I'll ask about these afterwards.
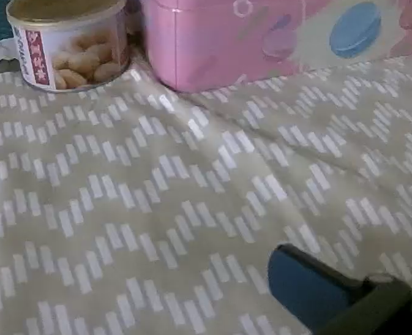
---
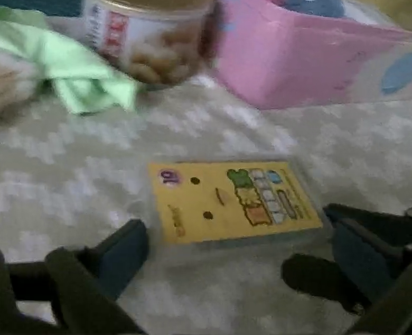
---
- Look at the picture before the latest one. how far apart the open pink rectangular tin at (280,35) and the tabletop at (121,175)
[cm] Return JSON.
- {"result_cm": 14.1}
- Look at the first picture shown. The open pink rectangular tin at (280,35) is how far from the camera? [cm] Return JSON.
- {"result_cm": 28.9}
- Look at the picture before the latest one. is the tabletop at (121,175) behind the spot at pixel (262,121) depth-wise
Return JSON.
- {"result": false}
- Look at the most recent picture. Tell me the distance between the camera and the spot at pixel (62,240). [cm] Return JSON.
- {"result_cm": 14.8}
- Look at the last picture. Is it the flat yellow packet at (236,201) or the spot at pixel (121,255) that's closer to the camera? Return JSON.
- {"result": "spot at pixel (121,255)"}
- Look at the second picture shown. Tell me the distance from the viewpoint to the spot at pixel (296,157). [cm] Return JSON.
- {"result_cm": 21.9}
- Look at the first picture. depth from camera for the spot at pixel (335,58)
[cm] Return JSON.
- {"result_cm": 32.2}
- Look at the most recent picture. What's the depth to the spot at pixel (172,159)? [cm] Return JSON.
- {"result_cm": 19.5}
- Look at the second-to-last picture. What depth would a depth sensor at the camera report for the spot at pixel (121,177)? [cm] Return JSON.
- {"result_cm": 23.7}
